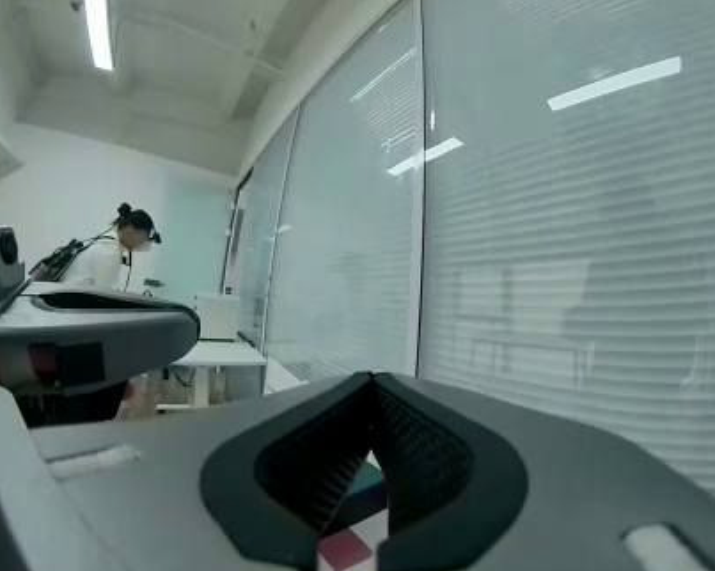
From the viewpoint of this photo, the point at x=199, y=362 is 1.10 metres away.
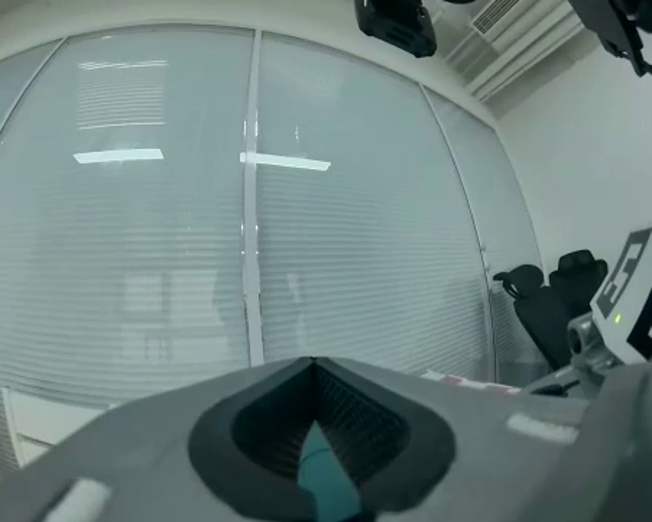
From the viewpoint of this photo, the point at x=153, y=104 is 0.49 metres away.
